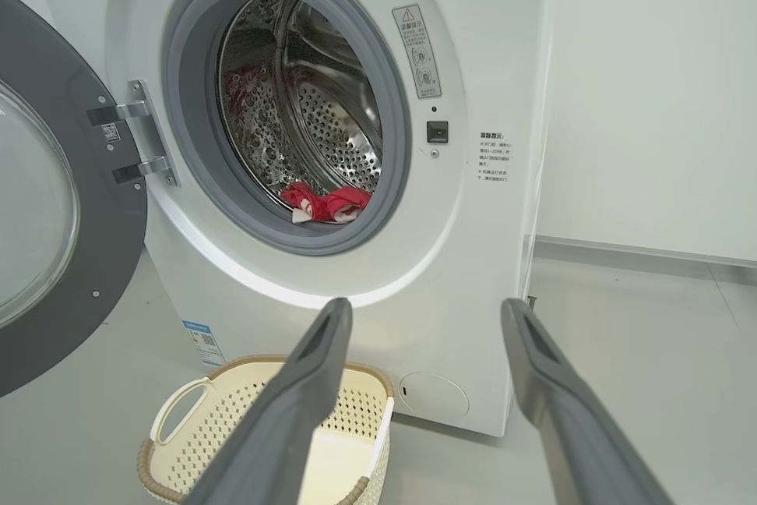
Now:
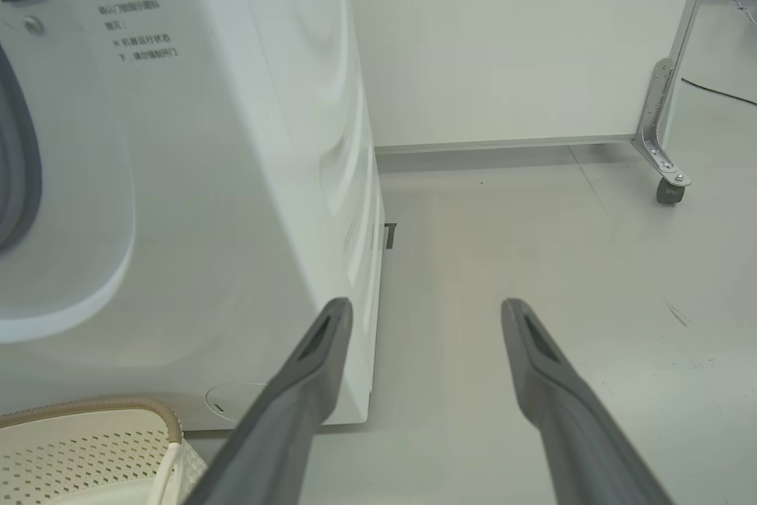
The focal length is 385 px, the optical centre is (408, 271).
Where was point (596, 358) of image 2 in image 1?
[710, 447]
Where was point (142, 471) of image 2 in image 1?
[338, 423]
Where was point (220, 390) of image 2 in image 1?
[413, 377]
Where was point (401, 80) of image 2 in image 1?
[562, 187]
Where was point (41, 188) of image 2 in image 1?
[386, 226]
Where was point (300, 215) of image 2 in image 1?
[522, 269]
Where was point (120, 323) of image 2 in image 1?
[385, 311]
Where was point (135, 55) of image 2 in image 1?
[486, 177]
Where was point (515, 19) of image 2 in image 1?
[671, 155]
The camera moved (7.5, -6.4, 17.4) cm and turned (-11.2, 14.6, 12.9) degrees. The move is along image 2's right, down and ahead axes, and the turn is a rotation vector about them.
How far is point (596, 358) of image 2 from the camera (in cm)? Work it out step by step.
In image 1: (710, 447)
Lens distortion: too large to triangulate
Depth by eye ≈ 51.1 cm
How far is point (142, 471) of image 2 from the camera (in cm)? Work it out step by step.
In image 1: (338, 423)
Lens distortion: too large to triangulate
Depth by eye ≈ 40.3 cm
